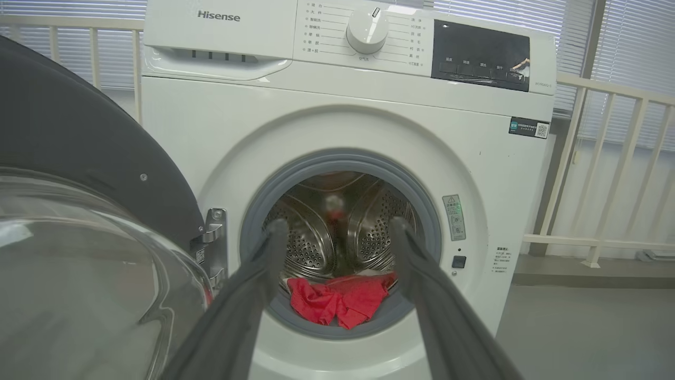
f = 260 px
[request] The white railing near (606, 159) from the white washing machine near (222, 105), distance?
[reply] Around 187.8 cm
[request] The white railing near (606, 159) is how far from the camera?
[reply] Around 131.2 cm
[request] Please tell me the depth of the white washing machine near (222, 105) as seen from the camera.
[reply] Around 33.8 cm
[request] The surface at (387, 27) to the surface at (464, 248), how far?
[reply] Around 34.7 cm
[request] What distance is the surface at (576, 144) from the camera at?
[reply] Around 130.5 cm
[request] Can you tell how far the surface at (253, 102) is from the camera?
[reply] Around 34.1 cm
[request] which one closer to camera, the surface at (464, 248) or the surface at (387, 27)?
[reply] The surface at (387, 27)
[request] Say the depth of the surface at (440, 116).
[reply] Around 35.6 cm
